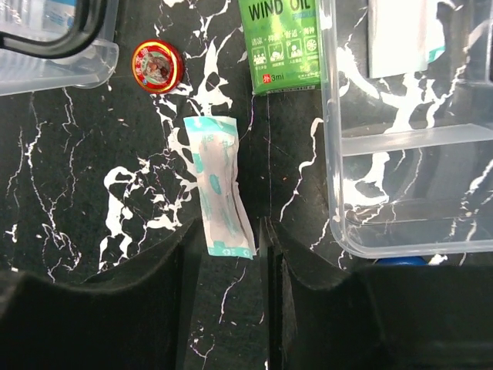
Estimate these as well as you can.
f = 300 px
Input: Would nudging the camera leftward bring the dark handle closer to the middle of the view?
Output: yes
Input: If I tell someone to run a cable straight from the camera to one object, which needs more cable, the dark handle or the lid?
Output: the lid
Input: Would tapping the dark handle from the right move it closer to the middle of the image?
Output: no
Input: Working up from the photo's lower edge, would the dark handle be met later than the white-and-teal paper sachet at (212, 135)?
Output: yes
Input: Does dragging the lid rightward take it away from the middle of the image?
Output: no
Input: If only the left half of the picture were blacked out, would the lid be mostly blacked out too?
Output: yes
